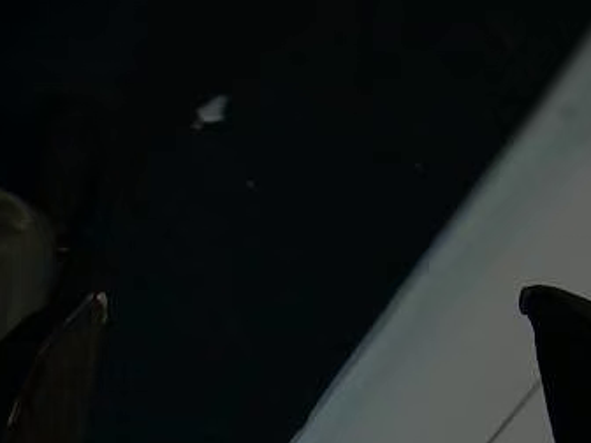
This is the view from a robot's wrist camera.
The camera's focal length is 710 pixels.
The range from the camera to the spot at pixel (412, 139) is 69 centimetres.
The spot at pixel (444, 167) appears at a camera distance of 69 centimetres.
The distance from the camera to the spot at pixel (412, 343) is 72 centimetres.
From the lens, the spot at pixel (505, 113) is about 69 centimetres away.
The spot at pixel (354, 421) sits 73 centimetres from the camera.
